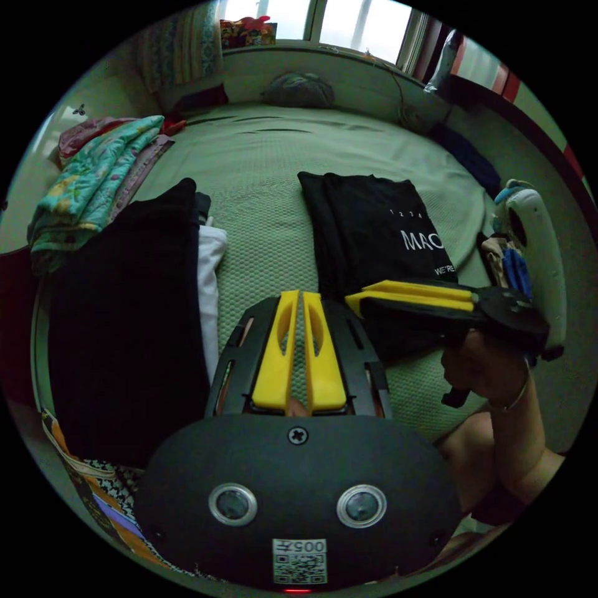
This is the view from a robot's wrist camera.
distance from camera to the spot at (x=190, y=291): 170 millimeters
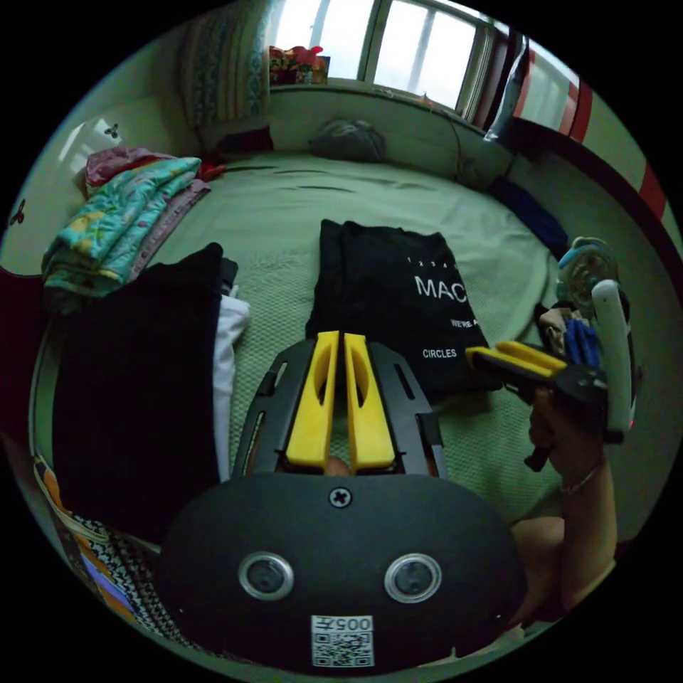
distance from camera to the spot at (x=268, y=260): 326 millimeters
